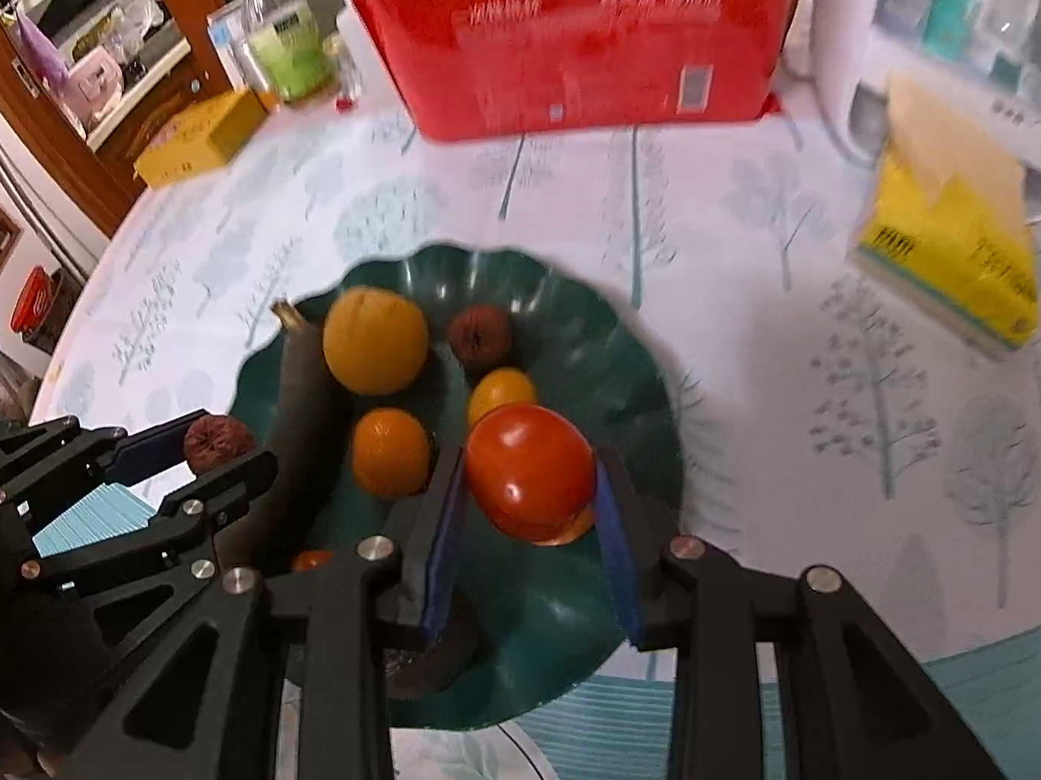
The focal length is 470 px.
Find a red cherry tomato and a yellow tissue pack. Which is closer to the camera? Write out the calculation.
Red cherry tomato: pixel (528, 465), depth ~ 11.0 cm
Yellow tissue pack: pixel (917, 232), depth ~ 18.3 cm
Comparison: 11.0 < 18.3
Answer: red cherry tomato
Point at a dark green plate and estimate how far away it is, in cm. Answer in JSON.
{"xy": [541, 602], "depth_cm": 17.3}
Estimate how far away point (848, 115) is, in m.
0.245
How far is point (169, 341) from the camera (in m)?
0.298
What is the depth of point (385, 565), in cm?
7.4
